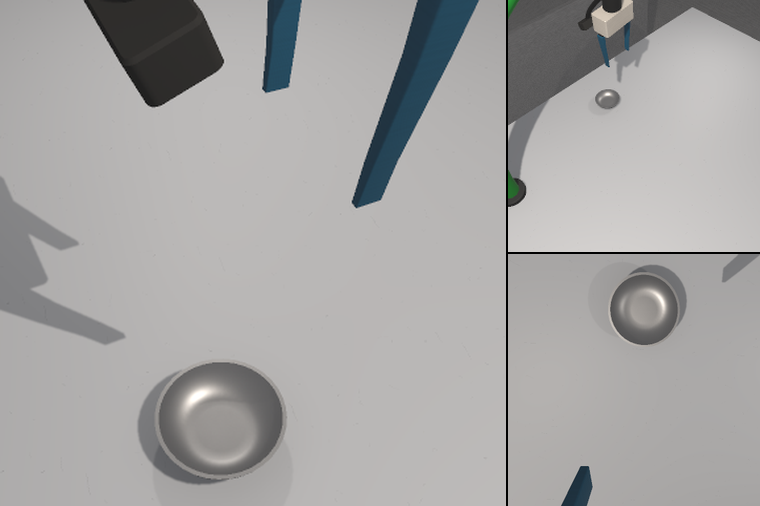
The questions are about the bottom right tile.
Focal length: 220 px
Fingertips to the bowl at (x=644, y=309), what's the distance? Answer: 255 millimetres.
